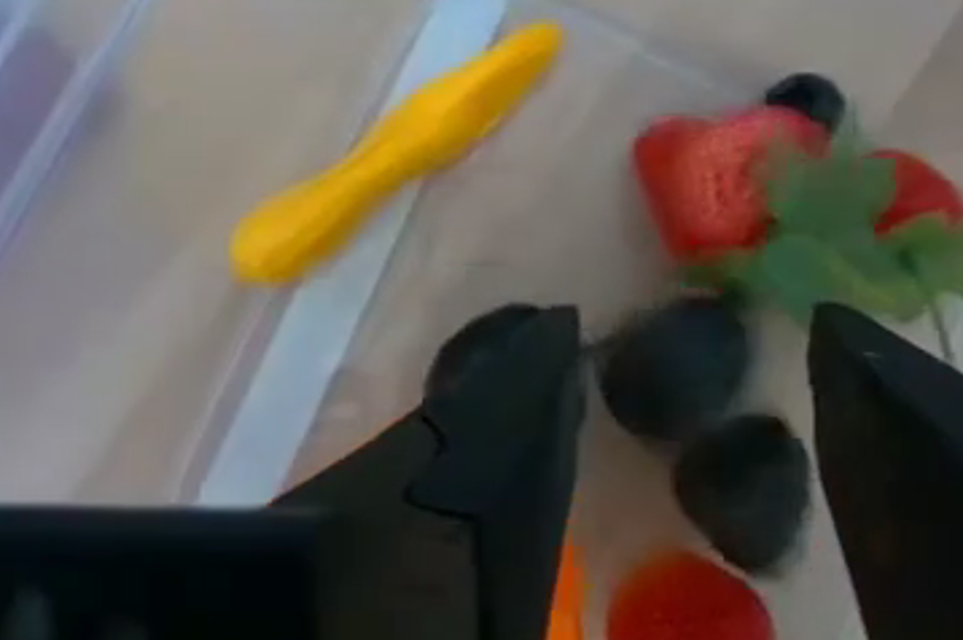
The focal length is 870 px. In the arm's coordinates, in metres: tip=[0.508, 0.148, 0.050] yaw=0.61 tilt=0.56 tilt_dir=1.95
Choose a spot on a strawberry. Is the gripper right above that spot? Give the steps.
Strawberry: at (687, 617)
Spot straight below the gripper: (642, 355)
Error right in the picture ≈ 0.008 m
Error up in the picture ≈ -0.041 m
Picture right, in the arm's axes = (cos(yaw), sin(yaw)) = (cos(0.61), sin(0.61)) = (0.820, 0.573)
Picture up, in the arm's axes = (-sin(yaw), cos(yaw)) = (-0.573, 0.820)
Move = error right × picture right + error up × picture up = 0.008 × (0.820, 0.573) + (-0.041) × (-0.573, 0.820) = (0.030, -0.029) m
New position = tip + move = (0.508, 0.148) + (0.030, -0.029) = (0.538, 0.119) m
Distance to move = √(0.030² + (-0.029)²) = 0.042 m
Lined up (within 0.02 m)? 0.042 ≥ 0.02, so no
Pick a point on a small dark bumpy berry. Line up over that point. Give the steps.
Small dark bumpy berry: at (741, 471)
Spot straight below the gripper: (642, 355)
Error right in the picture ≈ 0.015 m
Error up in the picture ≈ -0.018 m
Picture right, in the arm's axes = (cos(yaw), sin(yaw)) = (cos(0.61), sin(0.61)) = (0.820, 0.573)
Picture up, in the arm's axes = (-sin(yaw), cos(yaw)) = (-0.573, 0.820)
Move = error right × picture right + error up × picture up = 0.015 × (0.820, 0.573) + (-0.018) × (-0.573, 0.820) = (0.023, -0.006) m
New position = tip + move = (0.508, 0.148) + (0.023, -0.006) = (0.531, 0.142) m
Distance to move = √(0.023² + (-0.006)²) = 0.024 m
Lined up to begin with (within 0.02 m)? 0.024 ≥ 0.02, so no
